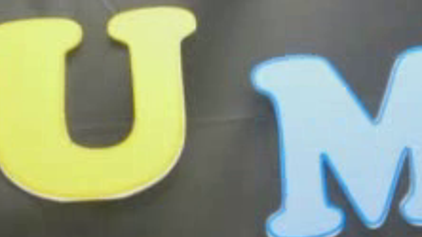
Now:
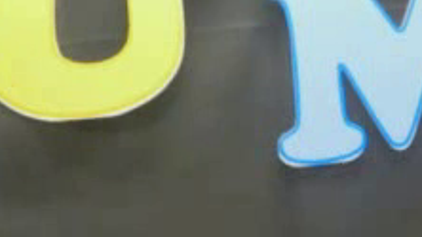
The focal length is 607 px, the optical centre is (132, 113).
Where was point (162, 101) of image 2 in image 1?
[163, 185]
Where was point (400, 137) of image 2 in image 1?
[374, 217]
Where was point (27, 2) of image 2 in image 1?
[38, 89]
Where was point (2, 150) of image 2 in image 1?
[10, 224]
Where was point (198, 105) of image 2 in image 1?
[194, 187]
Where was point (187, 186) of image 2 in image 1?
out of view
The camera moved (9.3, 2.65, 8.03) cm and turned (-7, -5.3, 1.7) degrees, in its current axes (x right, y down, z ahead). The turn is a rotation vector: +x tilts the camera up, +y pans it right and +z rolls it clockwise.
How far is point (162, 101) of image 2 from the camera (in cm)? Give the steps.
Same point in image 1: (163, 185)
Lens distortion: too large to triangulate
Depth by eye ≈ 85.5 cm
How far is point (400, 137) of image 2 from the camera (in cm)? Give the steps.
Same point in image 1: (374, 217)
Lens distortion: too large to triangulate
Depth by eye ≈ 80.9 cm
